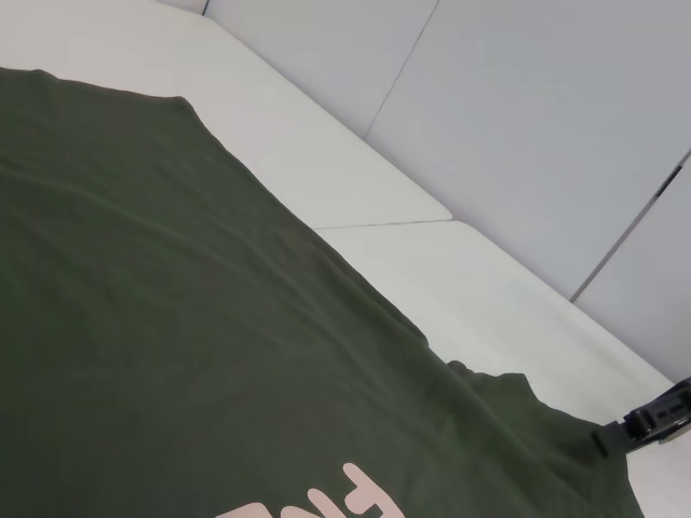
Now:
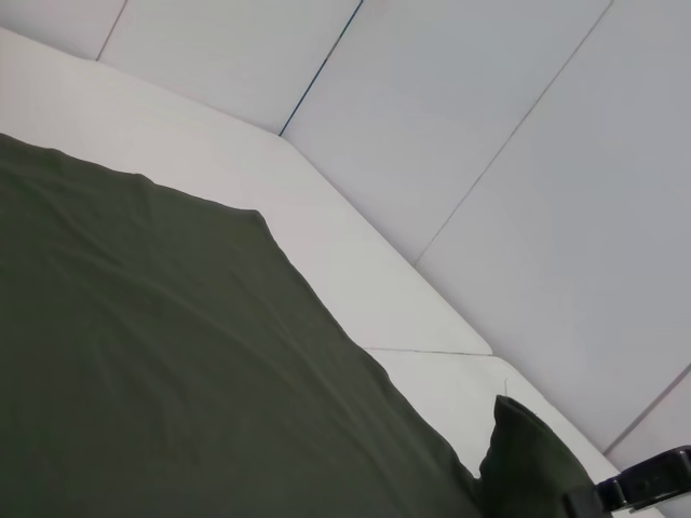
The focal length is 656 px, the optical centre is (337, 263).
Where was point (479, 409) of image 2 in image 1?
[442, 274]
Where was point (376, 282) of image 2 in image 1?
[323, 160]
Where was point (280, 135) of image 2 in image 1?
[203, 14]
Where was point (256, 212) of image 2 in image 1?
[181, 98]
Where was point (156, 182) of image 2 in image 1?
[59, 77]
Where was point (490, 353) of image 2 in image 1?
[450, 218]
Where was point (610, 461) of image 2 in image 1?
[580, 308]
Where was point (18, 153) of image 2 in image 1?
out of view
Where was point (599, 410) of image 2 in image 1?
[563, 259]
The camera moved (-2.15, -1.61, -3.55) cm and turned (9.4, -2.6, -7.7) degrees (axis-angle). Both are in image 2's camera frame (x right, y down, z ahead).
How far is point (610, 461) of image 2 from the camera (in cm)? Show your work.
Match in image 1: (580, 308)
Lens distortion: small
With the camera's turn undone = (580, 308) rotated by (-9.4, 2.6, 7.7) degrees = (606, 456)
Parallax in y = 456 - 461 = -5 px, too small to triangulate
Depth by eye ≈ 80.2 cm
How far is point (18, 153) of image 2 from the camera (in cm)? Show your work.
Match in image 1: out of view, so can't triangulate
Depth by eye ≈ 55.8 cm
